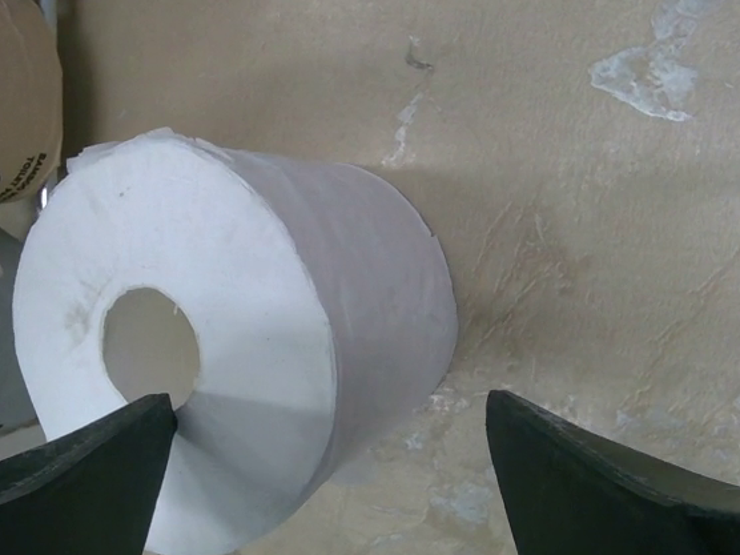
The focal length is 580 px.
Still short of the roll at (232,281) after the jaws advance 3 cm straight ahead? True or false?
false
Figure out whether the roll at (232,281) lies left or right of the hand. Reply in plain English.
I'm going with left.
